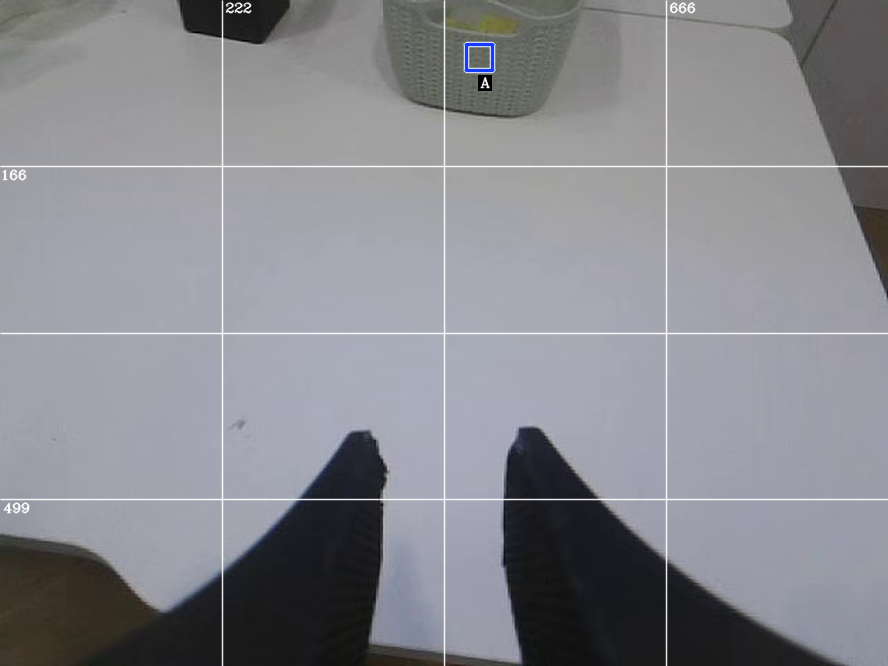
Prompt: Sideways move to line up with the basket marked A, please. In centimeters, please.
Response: Right: 3.7 centimetres.

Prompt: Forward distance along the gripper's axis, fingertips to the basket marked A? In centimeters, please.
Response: ~43.5 centimetres.

